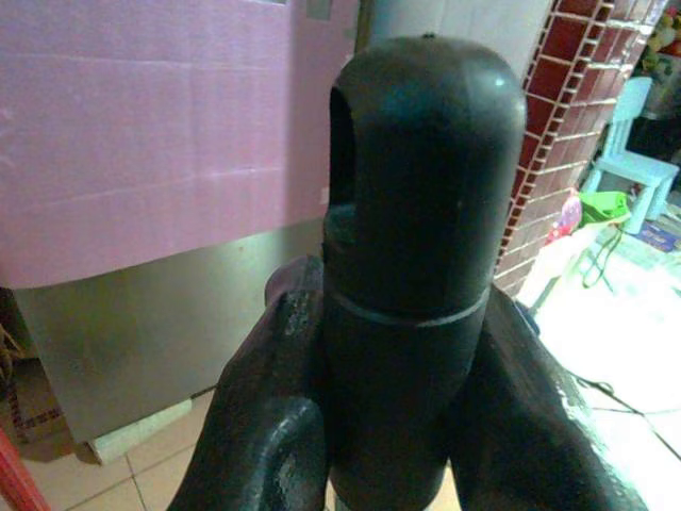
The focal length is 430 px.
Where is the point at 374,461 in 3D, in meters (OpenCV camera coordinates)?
(0.006, 0.035, 0.071)

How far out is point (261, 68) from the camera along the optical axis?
25.28 inches

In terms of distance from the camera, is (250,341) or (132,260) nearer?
(250,341)

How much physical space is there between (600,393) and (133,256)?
1179mm

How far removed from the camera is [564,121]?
0.596 metres

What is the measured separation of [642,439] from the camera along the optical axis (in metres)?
1.049

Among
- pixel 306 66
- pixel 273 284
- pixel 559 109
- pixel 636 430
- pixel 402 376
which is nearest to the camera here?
pixel 402 376

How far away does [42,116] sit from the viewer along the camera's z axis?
0.502 metres

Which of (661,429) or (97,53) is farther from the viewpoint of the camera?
(661,429)

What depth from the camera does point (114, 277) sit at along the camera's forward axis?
66.6 cm

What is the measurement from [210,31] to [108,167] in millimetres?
226

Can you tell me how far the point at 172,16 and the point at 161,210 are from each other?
0.266 m

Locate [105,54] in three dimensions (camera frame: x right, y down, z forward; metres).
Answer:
(-0.277, -0.232, 0.512)

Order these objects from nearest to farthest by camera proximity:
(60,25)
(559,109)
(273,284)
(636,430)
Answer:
1. (273,284)
2. (60,25)
3. (559,109)
4. (636,430)

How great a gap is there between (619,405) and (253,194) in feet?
3.528

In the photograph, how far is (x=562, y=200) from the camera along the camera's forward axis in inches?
29.69

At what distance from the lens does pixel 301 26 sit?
2.135ft

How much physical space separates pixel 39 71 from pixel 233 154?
267 mm

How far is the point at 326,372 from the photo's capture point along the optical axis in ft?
0.214

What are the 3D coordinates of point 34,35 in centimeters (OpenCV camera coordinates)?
(-32.7, -23.1, 46.5)

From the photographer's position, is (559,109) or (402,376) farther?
(559,109)

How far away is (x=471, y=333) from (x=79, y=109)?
0.596 meters

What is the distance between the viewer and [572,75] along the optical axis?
1.854 feet
